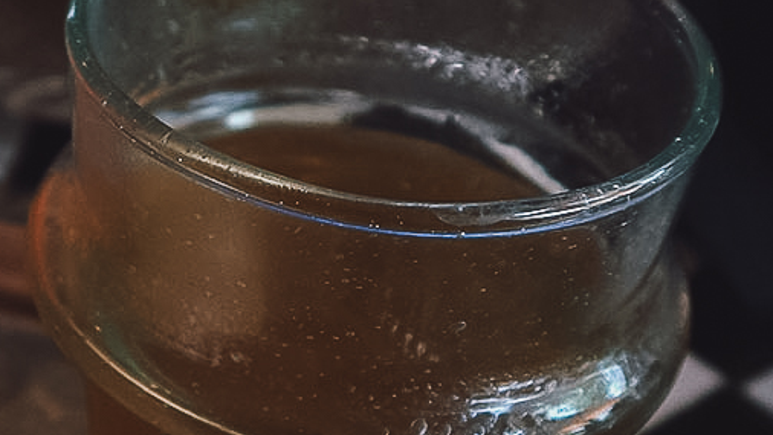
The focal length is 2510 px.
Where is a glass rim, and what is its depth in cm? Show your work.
Location: (396, 203)
Edge pixels: (66, 17), (715, 121)
Apparent size = √((715 − 66)² + (121 − 17)²) = 657 px
Real size ≈ 6.6 cm
Distance from the camera = focal length × real size ÷ apparent size = 2510 × 6.6 ÷ 657 = 25.2 cm
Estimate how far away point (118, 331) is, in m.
0.28
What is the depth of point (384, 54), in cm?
30.5
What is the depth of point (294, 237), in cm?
24.9
